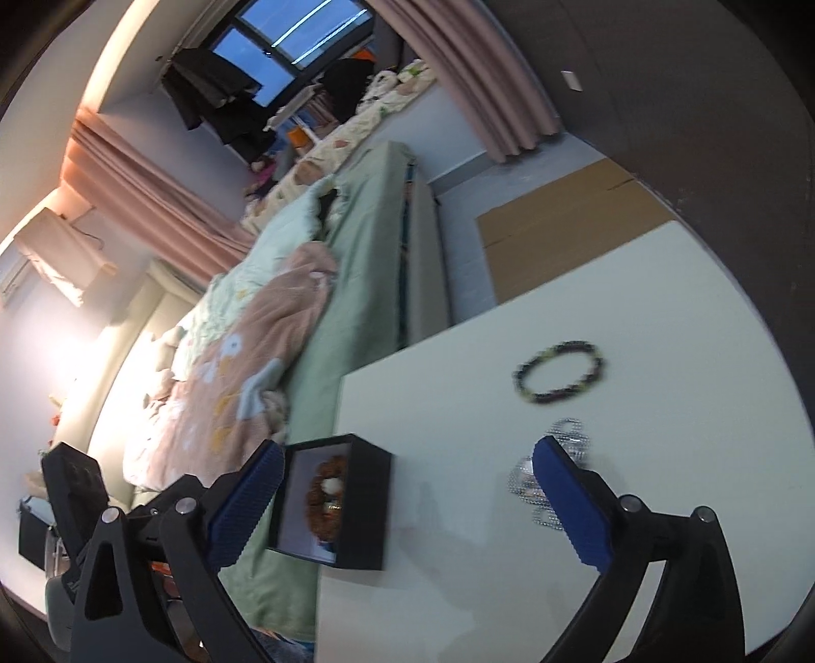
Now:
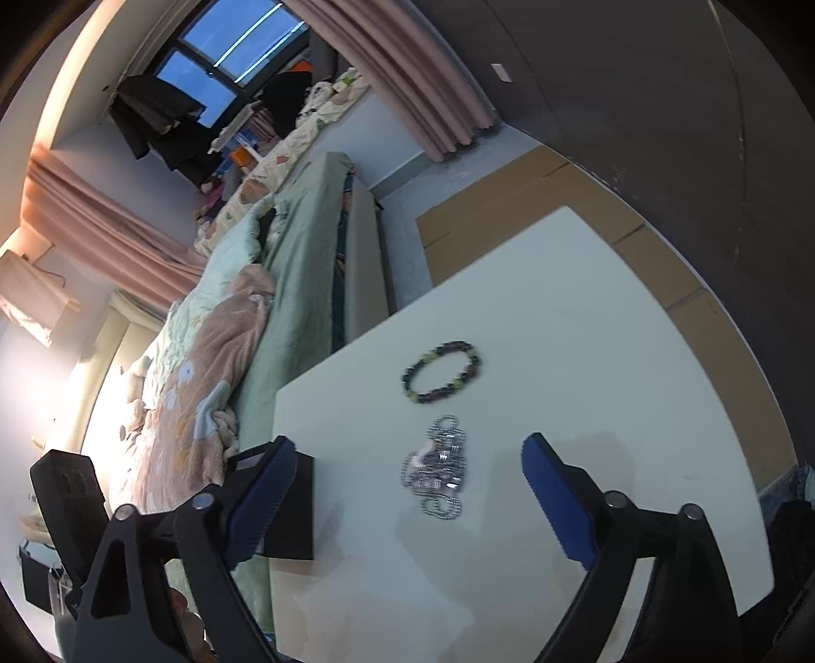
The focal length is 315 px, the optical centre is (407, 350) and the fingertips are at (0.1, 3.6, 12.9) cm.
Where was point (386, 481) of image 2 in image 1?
[489, 486]
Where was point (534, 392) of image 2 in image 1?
[662, 401]
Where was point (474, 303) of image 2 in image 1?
[595, 304]
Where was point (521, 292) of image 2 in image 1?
[643, 299]
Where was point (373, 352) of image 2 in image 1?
[471, 343]
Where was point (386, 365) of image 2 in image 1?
[489, 359]
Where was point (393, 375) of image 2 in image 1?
[500, 370]
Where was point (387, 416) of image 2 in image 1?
[490, 415]
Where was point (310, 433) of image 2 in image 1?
[390, 426]
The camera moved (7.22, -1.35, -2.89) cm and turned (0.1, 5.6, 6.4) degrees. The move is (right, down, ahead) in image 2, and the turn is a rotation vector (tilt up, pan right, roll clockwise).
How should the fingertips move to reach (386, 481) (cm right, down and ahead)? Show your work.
In image 1: (489, 486)
Lens distortion: too large to triangulate
Depth ≈ 25.2 cm
Right of the camera ≈ -1.7 cm
Down from the camera ≈ 11.2 cm
Offset = (right, down, depth) - fingertips = (-1.7, 11.2, 25.2) - (0.1, 3.6, 12.9) = (-1.8, 7.6, 12.3) cm
If I closed now, would that point be between the fingertips? no
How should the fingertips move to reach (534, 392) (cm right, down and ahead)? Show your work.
In image 1: (662, 401)
Lens distortion: too large to triangulate
Depth ≈ 20.9 cm
Right of the camera ≈ 9.1 cm
Down from the camera ≈ 3.0 cm
Offset = (right, down, depth) - fingertips = (9.1, 3.0, 20.9) - (0.1, 3.6, 12.9) = (9.0, -0.6, 8.0) cm
If I closed now, would that point be between the fingertips? no
